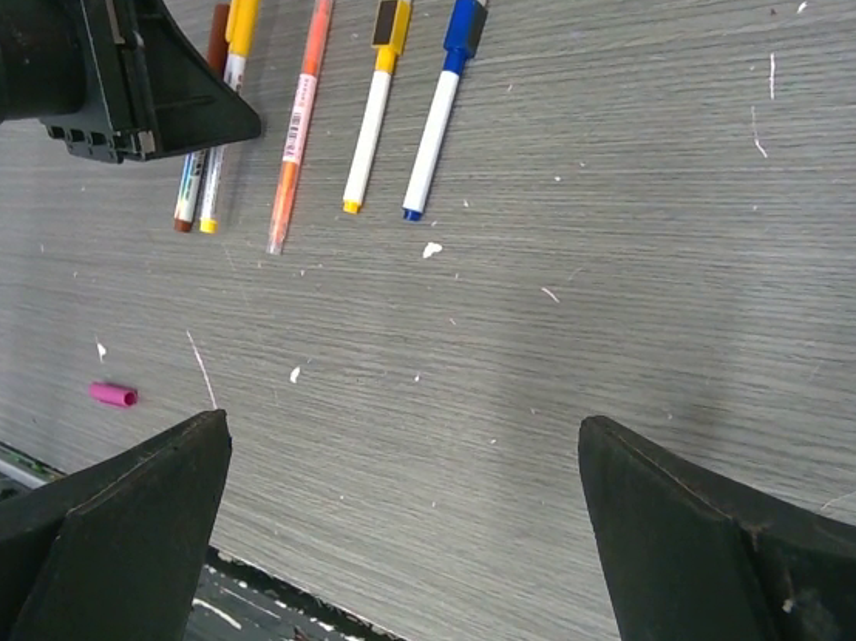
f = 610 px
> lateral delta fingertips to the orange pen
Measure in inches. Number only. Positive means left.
1.8
